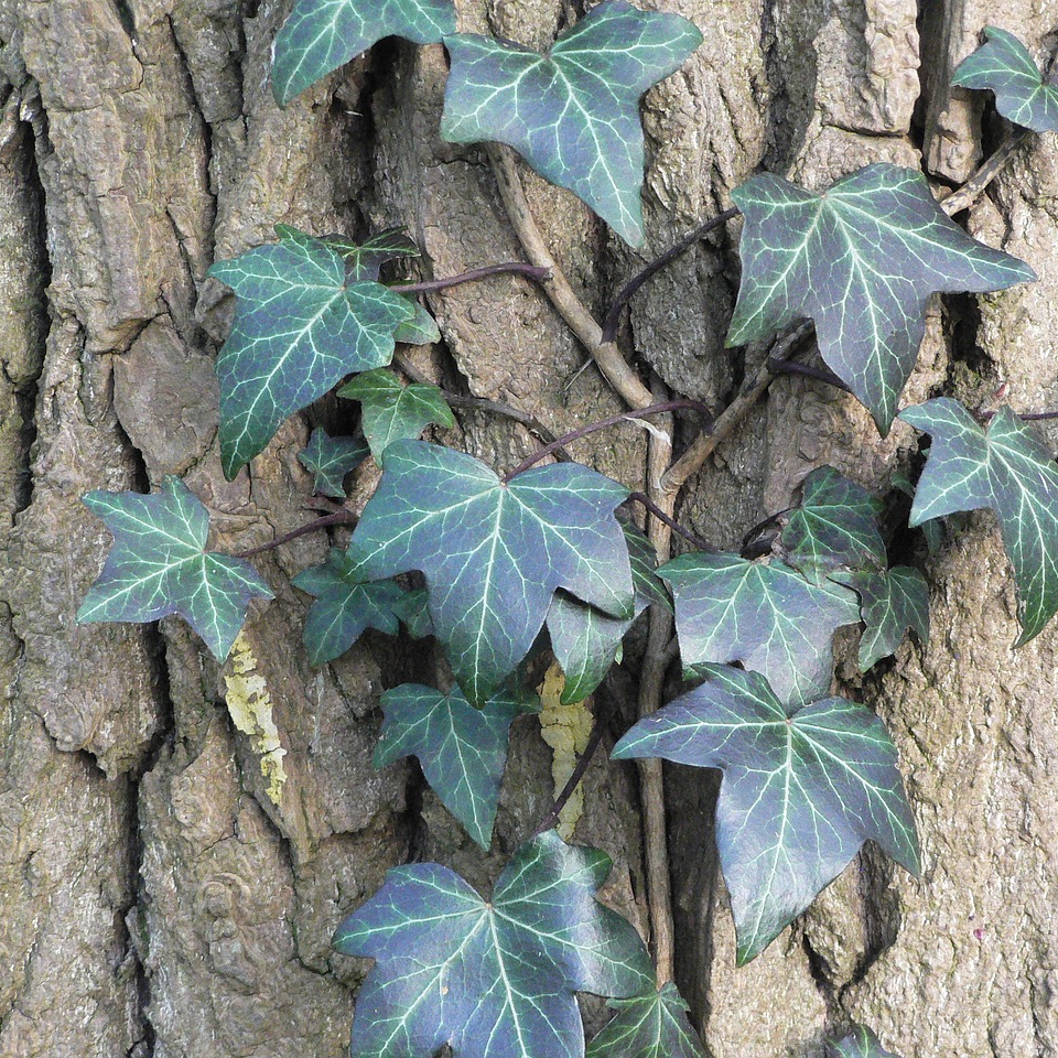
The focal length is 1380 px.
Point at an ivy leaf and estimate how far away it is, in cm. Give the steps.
Location: (855, 271)
Edges: (740, 255), (1034, 277)
Size in pixels = √((1034 - 740)² + (277 - 255)²) = 295 px
True size ≈ 5.5 cm
Distance = focal length × true size / size in pixels = 1380 × 5.5 / 295 = 25.7 cm
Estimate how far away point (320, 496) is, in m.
0.296
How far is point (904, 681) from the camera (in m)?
0.284
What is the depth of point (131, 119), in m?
0.291
